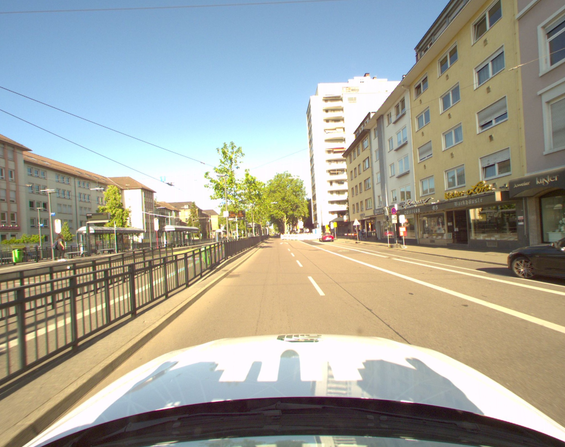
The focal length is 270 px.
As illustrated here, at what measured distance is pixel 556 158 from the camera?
11.8m

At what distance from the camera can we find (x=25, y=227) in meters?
45.9

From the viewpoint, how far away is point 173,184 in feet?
65.5

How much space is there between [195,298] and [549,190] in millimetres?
15914

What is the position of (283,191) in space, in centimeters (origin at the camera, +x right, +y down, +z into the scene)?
(42, -879, 7765)

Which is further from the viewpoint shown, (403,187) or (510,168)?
(403,187)

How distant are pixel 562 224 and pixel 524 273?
25.5 feet

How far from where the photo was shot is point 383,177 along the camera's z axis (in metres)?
30.6

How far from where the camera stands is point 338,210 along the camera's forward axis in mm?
71441

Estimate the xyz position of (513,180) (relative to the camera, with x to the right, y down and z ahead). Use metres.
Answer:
(11.17, -2.06, 12.64)

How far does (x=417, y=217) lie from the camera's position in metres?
23.8

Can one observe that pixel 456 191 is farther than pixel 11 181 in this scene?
No

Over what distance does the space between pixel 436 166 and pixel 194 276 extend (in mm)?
20064

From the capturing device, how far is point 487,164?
1585 cm

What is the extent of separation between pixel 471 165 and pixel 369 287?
14839 mm

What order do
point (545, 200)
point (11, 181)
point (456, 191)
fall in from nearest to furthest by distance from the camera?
point (545, 200) < point (456, 191) < point (11, 181)

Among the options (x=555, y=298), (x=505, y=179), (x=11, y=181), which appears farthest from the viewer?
(x=11, y=181)

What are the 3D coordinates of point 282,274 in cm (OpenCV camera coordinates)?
(5, 191, 1024)

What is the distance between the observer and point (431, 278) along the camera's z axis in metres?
8.27

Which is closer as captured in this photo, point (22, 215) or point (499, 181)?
point (499, 181)

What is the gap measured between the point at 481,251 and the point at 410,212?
816 centimetres

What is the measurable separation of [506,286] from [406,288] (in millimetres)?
2491

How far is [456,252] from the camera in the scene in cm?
1540
